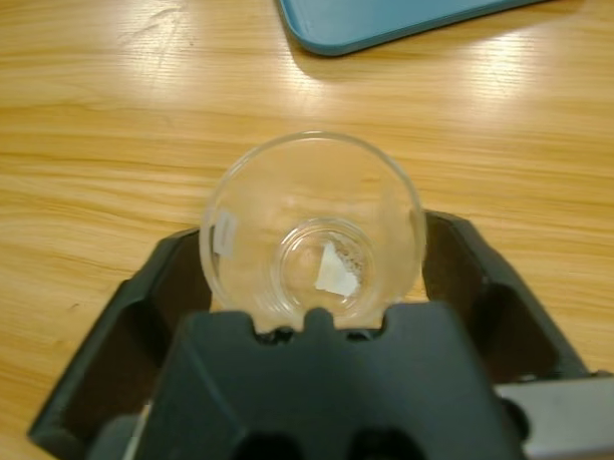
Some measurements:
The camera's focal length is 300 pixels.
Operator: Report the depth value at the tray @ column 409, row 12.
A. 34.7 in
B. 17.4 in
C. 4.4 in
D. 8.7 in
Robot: D.
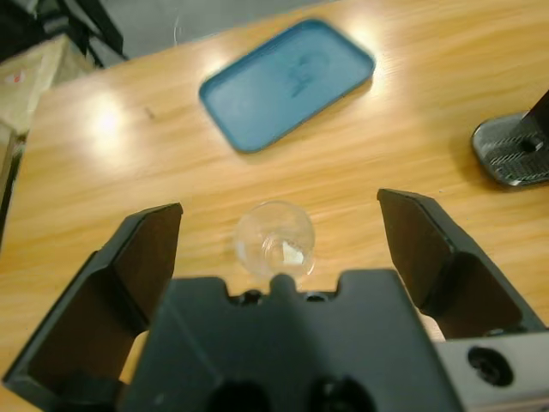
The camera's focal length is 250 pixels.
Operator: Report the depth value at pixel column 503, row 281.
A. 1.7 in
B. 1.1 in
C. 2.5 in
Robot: C.
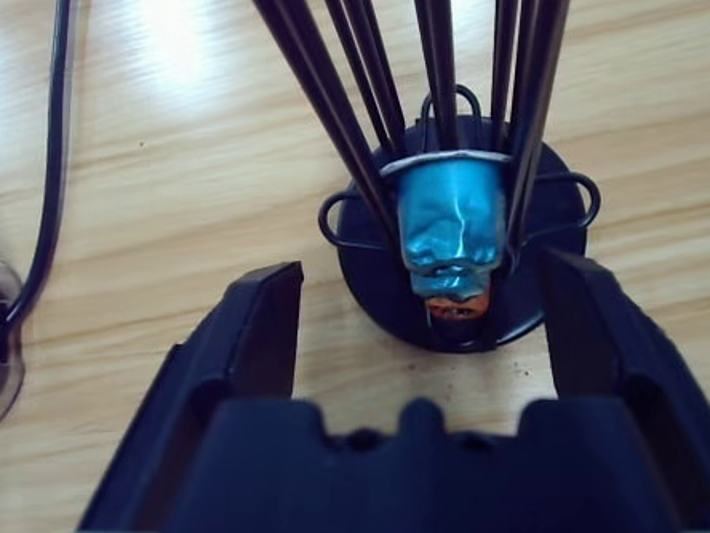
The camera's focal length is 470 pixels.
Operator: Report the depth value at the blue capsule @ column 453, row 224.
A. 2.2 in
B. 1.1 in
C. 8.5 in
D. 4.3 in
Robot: D.
